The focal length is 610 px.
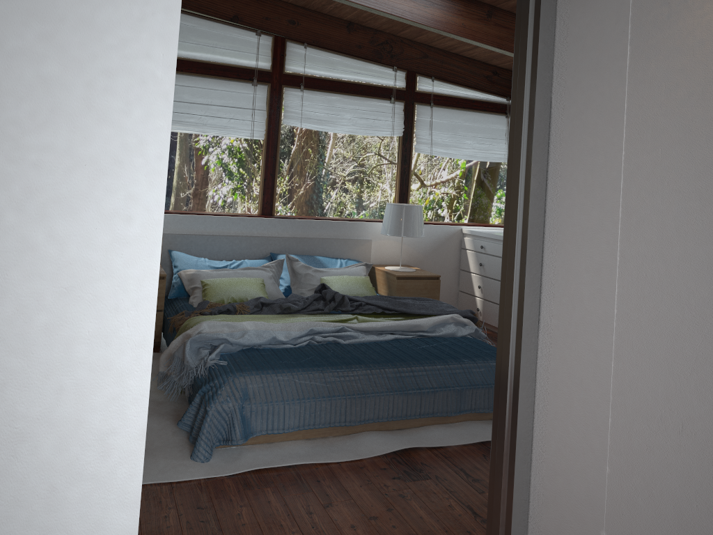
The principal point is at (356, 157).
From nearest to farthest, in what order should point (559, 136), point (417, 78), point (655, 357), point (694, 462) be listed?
point (694, 462)
point (655, 357)
point (559, 136)
point (417, 78)

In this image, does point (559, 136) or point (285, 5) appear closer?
point (559, 136)

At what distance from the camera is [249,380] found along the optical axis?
2.93 meters

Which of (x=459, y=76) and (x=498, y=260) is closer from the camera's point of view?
(x=498, y=260)

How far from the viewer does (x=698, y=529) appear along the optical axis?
106 cm

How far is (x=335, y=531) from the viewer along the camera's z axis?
2208 mm

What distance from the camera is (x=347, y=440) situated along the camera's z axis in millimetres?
2962

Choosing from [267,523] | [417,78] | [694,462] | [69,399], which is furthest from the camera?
[417,78]

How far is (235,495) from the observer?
2406mm

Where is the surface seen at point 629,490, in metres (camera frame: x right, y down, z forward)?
(0.54, 0.66, 1.19)

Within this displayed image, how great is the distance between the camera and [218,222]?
5157 millimetres

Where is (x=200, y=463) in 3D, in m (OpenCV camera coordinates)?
(-0.67, 1.32, 2.62)

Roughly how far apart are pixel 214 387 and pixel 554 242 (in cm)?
206

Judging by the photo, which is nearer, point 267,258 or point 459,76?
point 267,258

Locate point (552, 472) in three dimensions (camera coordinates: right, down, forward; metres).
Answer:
(0.45, 0.72, 1.39)

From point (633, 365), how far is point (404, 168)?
480 centimetres

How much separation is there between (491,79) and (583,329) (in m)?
5.35

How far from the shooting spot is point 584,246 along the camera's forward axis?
1353mm

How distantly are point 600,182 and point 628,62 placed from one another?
0.26 meters

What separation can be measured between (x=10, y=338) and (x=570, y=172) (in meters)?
1.20

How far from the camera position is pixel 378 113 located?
19.3 feet

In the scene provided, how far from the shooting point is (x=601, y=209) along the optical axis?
132 cm

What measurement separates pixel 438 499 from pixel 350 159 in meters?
3.60
